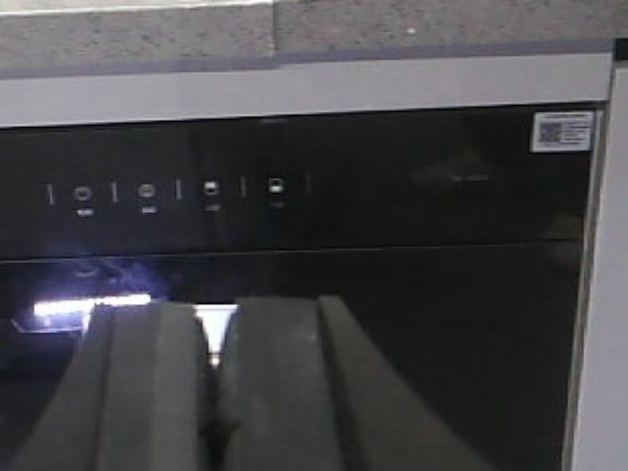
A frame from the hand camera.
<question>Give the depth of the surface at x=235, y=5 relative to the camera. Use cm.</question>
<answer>64.2</answer>
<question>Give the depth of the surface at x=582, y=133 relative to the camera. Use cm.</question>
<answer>71.7</answer>
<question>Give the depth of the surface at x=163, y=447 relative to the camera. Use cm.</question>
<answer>8.9</answer>
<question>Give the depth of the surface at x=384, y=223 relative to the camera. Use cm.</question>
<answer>75.0</answer>
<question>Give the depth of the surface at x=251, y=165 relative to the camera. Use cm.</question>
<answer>72.3</answer>
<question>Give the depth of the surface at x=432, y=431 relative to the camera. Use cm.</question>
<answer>9.2</answer>
